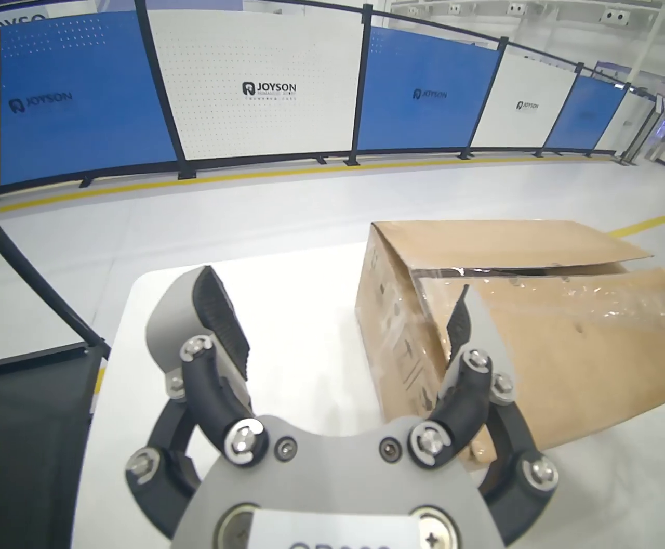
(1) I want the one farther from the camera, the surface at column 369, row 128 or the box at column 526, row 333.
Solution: The surface at column 369, row 128.
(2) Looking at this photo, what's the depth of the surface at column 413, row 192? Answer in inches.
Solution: Roughly 82.8 inches.
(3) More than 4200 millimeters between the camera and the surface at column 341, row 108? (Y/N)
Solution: N.
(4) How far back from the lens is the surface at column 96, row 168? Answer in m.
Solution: Roughly 1.699 meters.
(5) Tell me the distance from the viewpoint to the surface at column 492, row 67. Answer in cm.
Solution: Roughly 225.1 centimeters.
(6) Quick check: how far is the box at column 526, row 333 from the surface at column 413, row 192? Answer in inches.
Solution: Roughly 83.5 inches.
